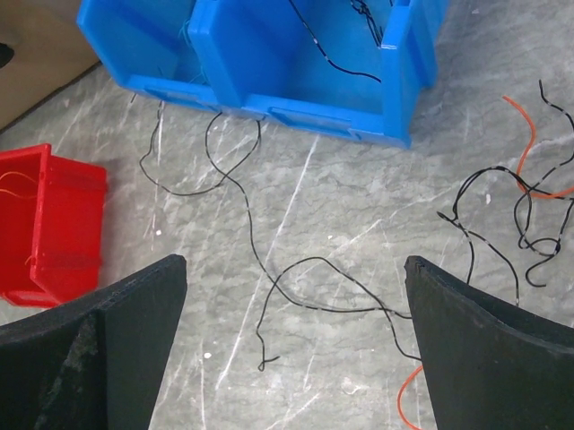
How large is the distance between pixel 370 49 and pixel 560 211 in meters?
0.201

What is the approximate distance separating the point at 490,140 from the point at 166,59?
342 mm

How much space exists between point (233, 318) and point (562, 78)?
338mm

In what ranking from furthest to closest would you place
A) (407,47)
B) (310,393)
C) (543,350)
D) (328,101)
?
(328,101), (310,393), (407,47), (543,350)

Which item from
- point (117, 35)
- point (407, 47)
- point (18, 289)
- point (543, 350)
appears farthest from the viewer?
point (18, 289)

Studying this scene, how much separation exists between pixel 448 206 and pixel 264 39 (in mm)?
207

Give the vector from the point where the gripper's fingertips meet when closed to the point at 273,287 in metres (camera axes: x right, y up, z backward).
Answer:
(-0.014, -0.048, -0.211)

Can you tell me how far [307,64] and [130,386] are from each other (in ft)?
1.080

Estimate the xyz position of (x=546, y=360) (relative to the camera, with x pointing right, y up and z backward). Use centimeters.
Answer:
(4.0, -2.3, -5.8)

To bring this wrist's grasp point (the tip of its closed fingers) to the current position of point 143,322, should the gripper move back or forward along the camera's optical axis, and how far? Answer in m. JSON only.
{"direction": "back", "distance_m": 0.037}

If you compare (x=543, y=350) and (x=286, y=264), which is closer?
(x=543, y=350)

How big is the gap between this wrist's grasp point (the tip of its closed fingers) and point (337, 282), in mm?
191

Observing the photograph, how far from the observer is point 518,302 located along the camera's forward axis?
10.48 inches

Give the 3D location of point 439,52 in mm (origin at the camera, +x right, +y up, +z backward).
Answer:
(127, 134, -313)

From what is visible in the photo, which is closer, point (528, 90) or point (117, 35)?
point (528, 90)

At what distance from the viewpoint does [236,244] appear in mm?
385

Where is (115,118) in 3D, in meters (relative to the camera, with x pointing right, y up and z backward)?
(-0.213, 0.120, -0.493)

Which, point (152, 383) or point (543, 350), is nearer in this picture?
point (543, 350)

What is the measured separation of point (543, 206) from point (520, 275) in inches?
2.03

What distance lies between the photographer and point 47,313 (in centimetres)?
9.1

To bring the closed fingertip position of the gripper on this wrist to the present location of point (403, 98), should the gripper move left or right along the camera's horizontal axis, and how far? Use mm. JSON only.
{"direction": "right", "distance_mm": 74}

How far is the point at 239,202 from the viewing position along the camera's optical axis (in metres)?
0.389

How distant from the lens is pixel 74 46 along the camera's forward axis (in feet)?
1.537

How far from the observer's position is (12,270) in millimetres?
482

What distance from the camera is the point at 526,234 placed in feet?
0.880

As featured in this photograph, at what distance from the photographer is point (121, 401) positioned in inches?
3.92

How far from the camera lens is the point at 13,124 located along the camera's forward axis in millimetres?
599
